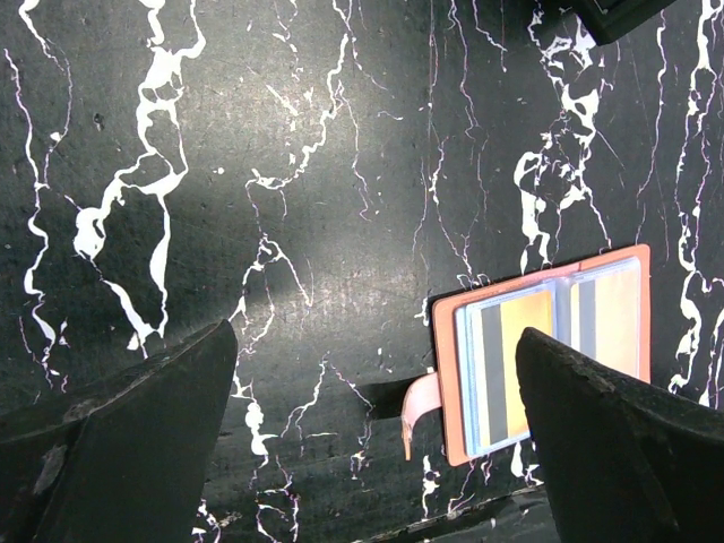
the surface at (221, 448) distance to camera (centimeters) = 24
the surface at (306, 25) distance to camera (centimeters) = 21
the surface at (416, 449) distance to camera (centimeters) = 28
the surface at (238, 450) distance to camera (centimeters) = 24
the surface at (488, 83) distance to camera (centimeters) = 25
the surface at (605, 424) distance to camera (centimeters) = 9
